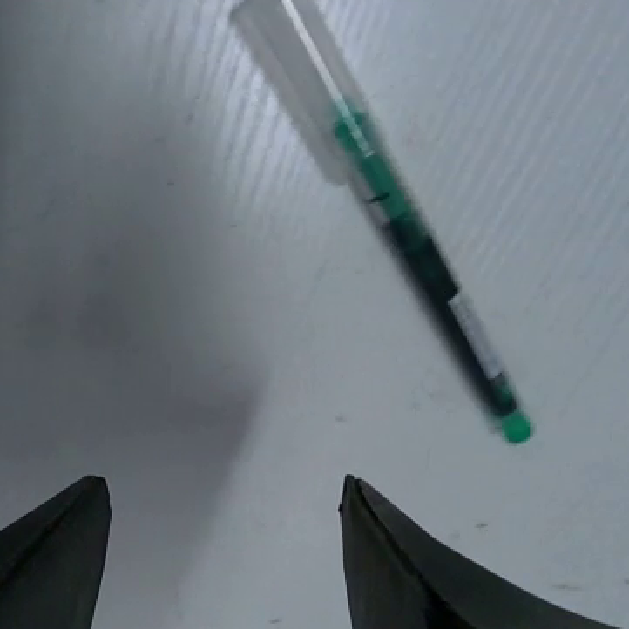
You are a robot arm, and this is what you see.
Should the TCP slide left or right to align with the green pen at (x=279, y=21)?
right
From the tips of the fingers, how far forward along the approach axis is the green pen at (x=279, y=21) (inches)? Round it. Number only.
3
